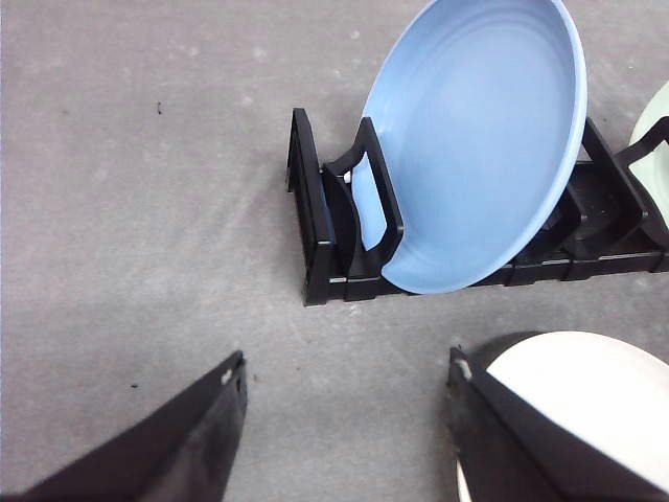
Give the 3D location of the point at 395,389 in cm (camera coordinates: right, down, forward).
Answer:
(3.2, 9.4, 32.1)

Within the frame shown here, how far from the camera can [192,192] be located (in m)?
0.38

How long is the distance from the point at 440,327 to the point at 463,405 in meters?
0.25

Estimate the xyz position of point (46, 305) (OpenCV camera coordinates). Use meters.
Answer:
(-0.198, 0.036, 0.313)

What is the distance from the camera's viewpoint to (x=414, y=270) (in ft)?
1.08

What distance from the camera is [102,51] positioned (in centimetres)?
45.9

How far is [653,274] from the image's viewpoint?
415mm

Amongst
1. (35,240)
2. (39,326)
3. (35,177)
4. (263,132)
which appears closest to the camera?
(39,326)

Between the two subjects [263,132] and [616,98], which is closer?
[263,132]

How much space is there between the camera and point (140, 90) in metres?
0.44

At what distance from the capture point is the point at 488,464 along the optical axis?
0.10 meters

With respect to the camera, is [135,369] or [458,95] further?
[458,95]

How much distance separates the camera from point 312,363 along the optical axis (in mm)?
322

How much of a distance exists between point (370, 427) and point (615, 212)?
0.25 m

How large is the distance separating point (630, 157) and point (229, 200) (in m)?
0.37

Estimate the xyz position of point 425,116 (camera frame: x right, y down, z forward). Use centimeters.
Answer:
(5.9, -10.2, 36.1)

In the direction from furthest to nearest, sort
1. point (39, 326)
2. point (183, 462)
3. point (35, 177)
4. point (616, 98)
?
point (616, 98) → point (35, 177) → point (39, 326) → point (183, 462)

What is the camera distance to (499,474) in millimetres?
91

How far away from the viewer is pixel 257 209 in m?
0.39

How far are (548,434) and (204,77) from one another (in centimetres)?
46.2

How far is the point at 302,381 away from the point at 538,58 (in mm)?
244

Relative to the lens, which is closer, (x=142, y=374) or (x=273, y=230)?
(x=142, y=374)

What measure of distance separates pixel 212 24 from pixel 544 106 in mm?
389
